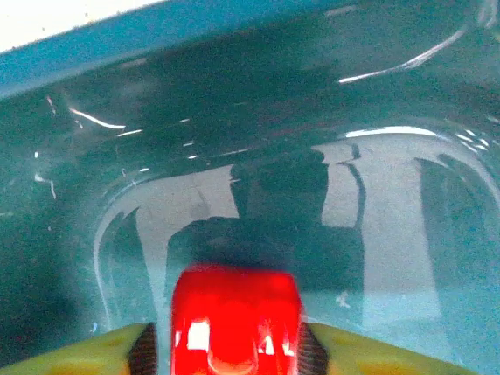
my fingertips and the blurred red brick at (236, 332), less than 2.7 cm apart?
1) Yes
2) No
1) Yes
